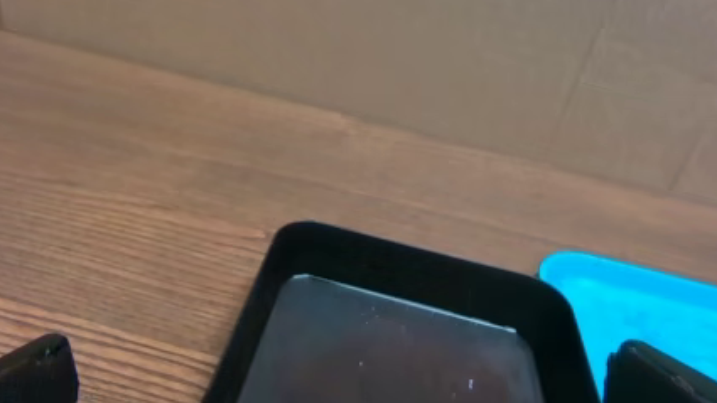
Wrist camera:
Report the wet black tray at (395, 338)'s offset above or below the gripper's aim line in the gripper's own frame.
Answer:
Down by 6.7 in.
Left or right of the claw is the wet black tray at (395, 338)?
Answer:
Right.
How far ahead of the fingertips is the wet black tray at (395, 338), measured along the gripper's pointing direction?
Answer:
About 7.4 in.
